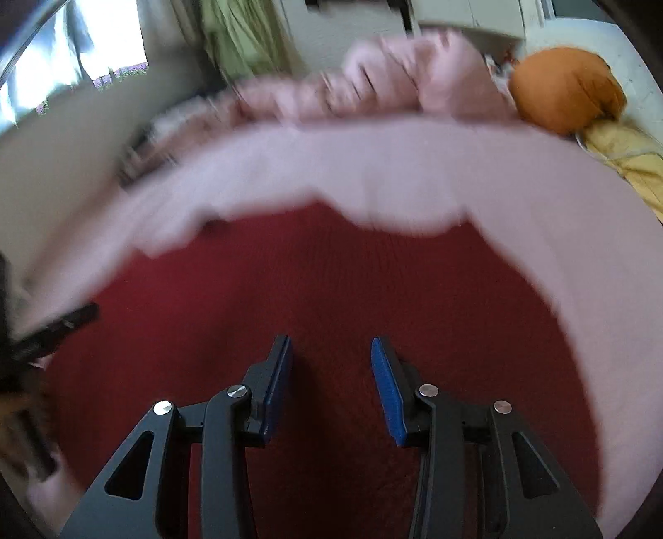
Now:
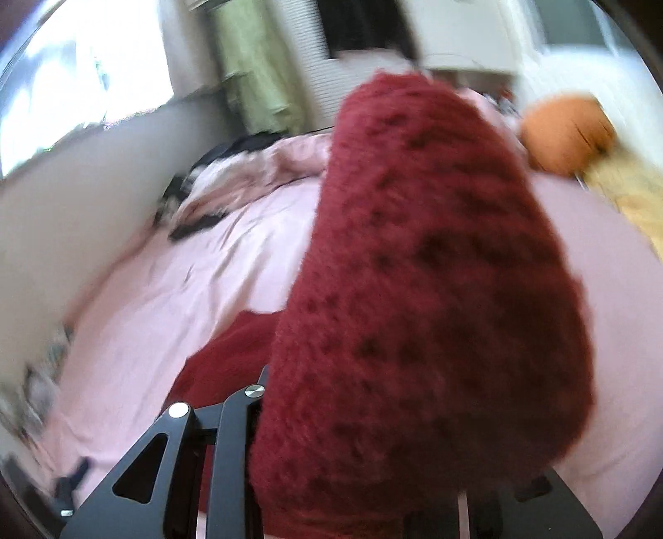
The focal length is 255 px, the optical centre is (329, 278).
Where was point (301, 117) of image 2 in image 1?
[279, 67]
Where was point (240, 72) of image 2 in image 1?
[218, 26]
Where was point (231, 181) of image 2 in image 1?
[186, 127]
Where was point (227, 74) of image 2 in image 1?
[206, 28]
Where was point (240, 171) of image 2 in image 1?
[196, 118]
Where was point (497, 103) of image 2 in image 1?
[498, 65]
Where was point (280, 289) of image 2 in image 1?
[172, 225]
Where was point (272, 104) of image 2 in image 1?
[247, 53]
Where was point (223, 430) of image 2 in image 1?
on the gripper
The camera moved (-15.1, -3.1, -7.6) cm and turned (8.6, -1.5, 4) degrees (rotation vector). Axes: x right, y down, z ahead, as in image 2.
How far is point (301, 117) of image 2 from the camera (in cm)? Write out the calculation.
Match in image 1: (279, 67)
Lens distortion: too large to triangulate
Depth ≈ 123.8 cm
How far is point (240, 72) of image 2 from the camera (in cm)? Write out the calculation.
Match in image 1: (218, 26)
Lens distortion: too large to triangulate
Depth ≈ 96.9 cm
